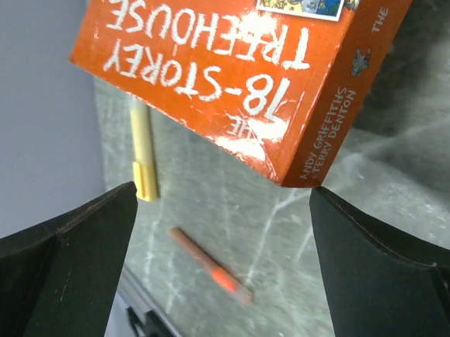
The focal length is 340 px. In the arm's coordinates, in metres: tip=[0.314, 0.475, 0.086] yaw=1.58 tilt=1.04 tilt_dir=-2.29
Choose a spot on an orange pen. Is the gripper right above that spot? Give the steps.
Orange pen: at (218, 274)
Where the gripper would land: (322, 162)
Error right in the picture ≈ -0.090 m
Error up in the picture ≈ -0.119 m
Picture right, in the arm's axes = (cos(yaw), sin(yaw)) = (cos(1.58), sin(1.58)) = (-0.009, 1.000)
Picture up, in the arm's axes = (-sin(yaw), cos(yaw)) = (-1.000, -0.009)
Move = error right × picture right + error up × picture up = -0.090 × (-0.009, 1.000) + (-0.119) × (-1.000, -0.009) = (0.120, -0.089) m
New position = tip + move = (0.314, 0.475) + (0.120, -0.089) = (0.434, 0.386) m
Distance to move = √(0.120² + (-0.089)²) = 0.149 m
Lined up (within 0.02 m)? 0.149 ≥ 0.02, so no
